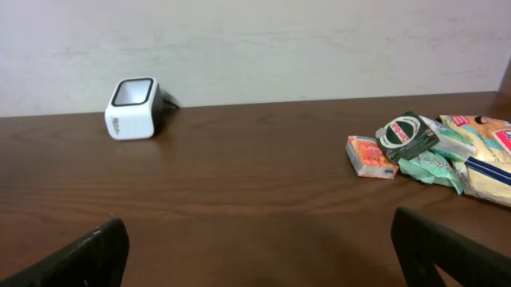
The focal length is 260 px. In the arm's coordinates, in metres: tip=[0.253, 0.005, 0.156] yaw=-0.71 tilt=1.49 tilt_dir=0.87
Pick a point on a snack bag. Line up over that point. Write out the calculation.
Snack bag: pixel (371, 163)
Going straight down, the gripper lands: below the picture
Offset right in the picture ≈ 0.152 m
Offset up in the picture ≈ 0.228 m
Picture right, in the arm's axes = (cos(yaw), sin(yaw)) = (cos(-0.71), sin(-0.71)) = (0.758, -0.652)
Picture up, in the arm's axes = (-sin(yaw), cos(yaw)) = (0.652, 0.758)
Move = offset right × picture right + offset up × picture up = 0.152 × (0.758, -0.652) + 0.228 × (0.652, 0.758) = (0.264, 0.074) m
Target = tip + move = (0.253, 0.005) + (0.264, 0.074) = (0.517, 0.079) m
Distance to move = √(0.264² + 0.074²) = 0.274 m
Lined up before the move (within 0.02 m)? 0.274 ≥ 0.02, so no
